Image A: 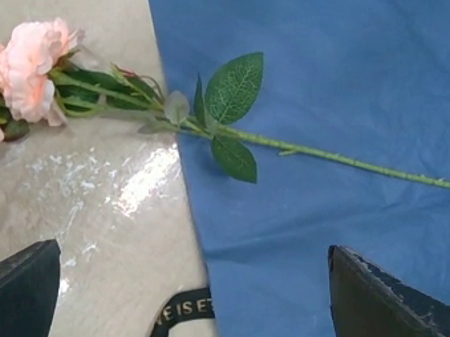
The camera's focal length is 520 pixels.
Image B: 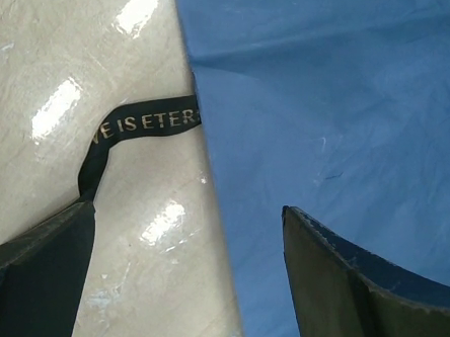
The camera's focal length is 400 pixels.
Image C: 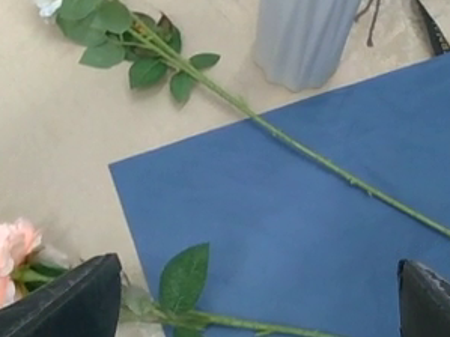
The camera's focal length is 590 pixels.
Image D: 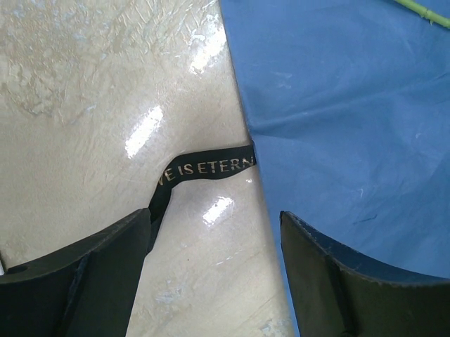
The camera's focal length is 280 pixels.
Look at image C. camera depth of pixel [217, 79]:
549 millimetres
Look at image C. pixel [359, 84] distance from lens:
547 millimetres
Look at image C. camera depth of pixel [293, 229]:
497 millimetres
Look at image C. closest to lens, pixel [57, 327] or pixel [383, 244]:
pixel [57, 327]
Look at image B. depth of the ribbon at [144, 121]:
244 millimetres
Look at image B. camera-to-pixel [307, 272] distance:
116 millimetres
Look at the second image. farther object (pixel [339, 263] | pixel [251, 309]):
pixel [251, 309]
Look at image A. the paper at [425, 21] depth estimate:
469 millimetres
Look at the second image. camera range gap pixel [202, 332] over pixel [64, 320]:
179 millimetres
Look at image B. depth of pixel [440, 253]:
316 millimetres
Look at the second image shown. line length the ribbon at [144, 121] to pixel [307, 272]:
160 millimetres
